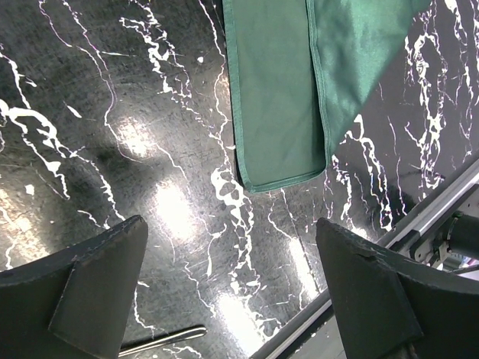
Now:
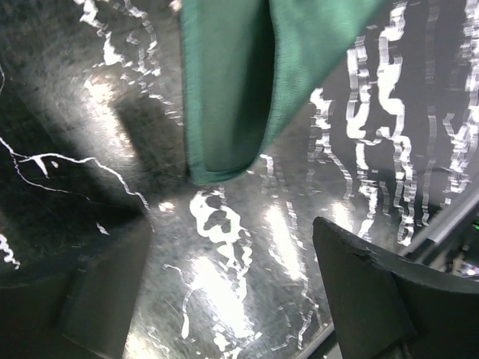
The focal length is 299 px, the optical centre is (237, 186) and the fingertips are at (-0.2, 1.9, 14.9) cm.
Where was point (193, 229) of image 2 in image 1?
[213, 194]
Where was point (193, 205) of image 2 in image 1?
[213, 177]
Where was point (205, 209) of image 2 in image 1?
[220, 181]
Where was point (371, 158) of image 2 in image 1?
[342, 154]
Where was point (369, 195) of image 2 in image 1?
[346, 183]
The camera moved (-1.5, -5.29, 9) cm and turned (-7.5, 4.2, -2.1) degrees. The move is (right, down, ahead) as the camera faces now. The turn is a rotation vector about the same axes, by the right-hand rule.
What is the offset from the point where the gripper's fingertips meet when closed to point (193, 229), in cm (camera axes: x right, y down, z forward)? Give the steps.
In image 1: (213, 194)
Lens distortion: small
Without the rotation = (213, 194) rotated by (7.5, -4.2, 2.1) degrees = (191, 153)
Shift in y = 153 - 229 = -76 px
Pixels from centre = 153 - 186 = -33 px
Depth = (focal length * move down - pixels from centre * move ahead) / shift = (299 * (-5.29) - (-33) * 9) / (-76) = (-1581.71 - (-297)) / (-76) = -1284.71 / (-76) = 16.9 cm
Right of the camera = (x - centre x) * depth / focal length = (193 - 237) * 16.9 / 299 = -2.5 cm
Down from the camera = (y - centre y) * depth / focal length = (229 - 186) * 16.9 / 299 = 2.4 cm
Offset = (right, down, depth) - fingertips = (-2.5, 2.4, 16.9) - (-0.2, 1.9, 14.9) = (-2.3, 0.5, 2.0) cm
Between the fingers? maybe
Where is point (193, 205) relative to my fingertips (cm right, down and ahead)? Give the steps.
In image 1: (213, 177)
Lens distortion: small
Without the rotation = (213, 177) rotated by (7.5, -4.2, 2.1) degrees = (191, 136)
Shift in y = 136 - 205 = -69 px
Pixels from centre = 136 - 186 = -50 px
Depth = (focal length * move down - pixels from centre * move ahead) / shift = (299 * (-5.29) - (-50) * 9) / (-69) = (-1581.71 - (-450)) / (-69) = -1131.71 / (-69) = 16.4 cm
Right of the camera = (x - centre x) * depth / focal length = (193 - 237) * 16.4 / 299 = -2.4 cm
Down from the camera = (y - centre y) * depth / focal length = (205 - 186) * 16.4 / 299 = 1.0 cm
Offset = (right, down, depth) - fingertips = (-2.4, 1.0, 16.4) - (-0.2, 1.9, 14.9) = (-2.2, -0.9, 1.5) cm
Between the fingers? no
